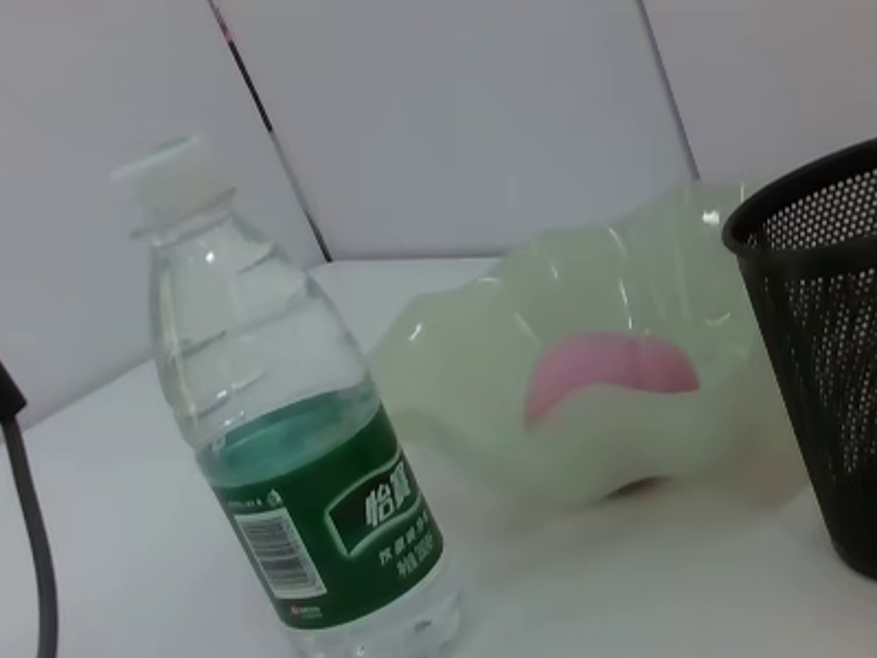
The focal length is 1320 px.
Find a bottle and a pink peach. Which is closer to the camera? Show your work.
Bottle: at (310, 492), depth: about 39.4 cm
Pink peach: at (614, 380), depth: about 46.0 cm
Comparison: 39.4 < 46.0
Closer to the camera: bottle
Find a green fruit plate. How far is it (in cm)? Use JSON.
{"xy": [461, 371], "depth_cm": 56.8}
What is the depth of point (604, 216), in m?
0.74
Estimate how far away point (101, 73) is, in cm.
89.6
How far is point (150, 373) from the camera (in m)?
0.89
